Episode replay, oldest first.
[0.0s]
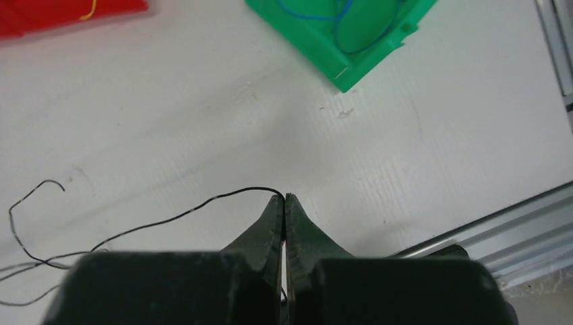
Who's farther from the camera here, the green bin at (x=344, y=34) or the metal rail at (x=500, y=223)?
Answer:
The metal rail.
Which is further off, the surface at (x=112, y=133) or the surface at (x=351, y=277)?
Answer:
The surface at (x=112, y=133).
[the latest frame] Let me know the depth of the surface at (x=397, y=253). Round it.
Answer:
0.33 meters.
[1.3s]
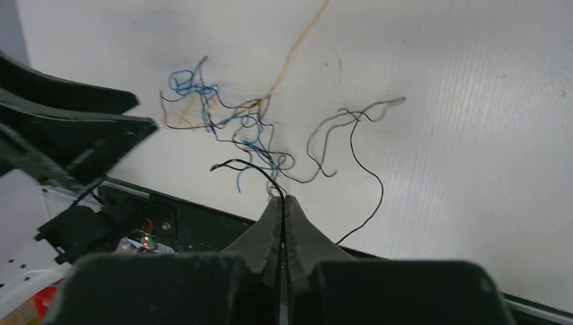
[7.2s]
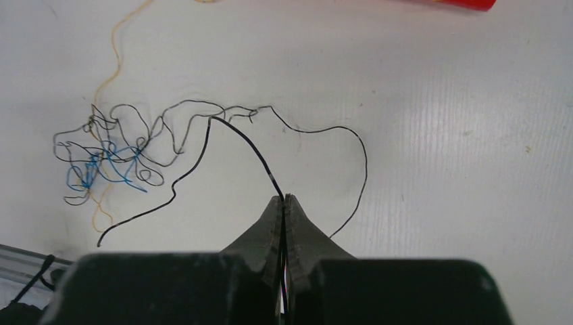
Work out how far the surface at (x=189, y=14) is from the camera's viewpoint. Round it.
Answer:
0.34 meters.
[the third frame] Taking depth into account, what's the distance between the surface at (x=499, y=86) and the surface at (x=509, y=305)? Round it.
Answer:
0.21 meters.
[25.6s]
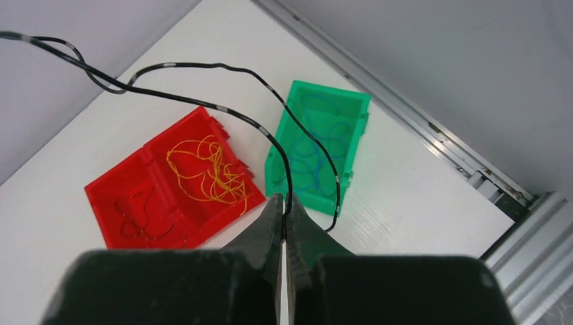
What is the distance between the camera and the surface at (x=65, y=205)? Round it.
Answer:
0.57 meters.
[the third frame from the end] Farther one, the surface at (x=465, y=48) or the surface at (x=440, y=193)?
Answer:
The surface at (x=440, y=193).
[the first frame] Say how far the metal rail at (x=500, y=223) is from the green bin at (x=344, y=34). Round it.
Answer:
0.27 meters.
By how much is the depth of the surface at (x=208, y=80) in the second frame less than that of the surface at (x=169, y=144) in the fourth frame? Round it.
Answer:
0.08 meters.
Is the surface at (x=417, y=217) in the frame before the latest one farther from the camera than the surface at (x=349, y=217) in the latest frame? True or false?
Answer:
False.
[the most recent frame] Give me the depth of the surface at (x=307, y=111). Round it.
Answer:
0.52 meters.
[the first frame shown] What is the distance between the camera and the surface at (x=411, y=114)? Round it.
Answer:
0.30 meters.
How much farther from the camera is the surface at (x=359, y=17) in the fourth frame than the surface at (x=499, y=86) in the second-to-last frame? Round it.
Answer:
0.21 meters.
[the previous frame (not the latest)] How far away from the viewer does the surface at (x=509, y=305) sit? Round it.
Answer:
0.29 meters.
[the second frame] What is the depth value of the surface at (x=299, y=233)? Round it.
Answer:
0.09 meters.
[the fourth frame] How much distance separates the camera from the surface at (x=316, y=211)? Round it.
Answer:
0.47 meters.
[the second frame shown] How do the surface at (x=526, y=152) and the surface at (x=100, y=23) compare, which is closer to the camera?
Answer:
The surface at (x=526, y=152).
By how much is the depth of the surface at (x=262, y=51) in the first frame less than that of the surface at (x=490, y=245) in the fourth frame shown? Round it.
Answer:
0.12 meters.
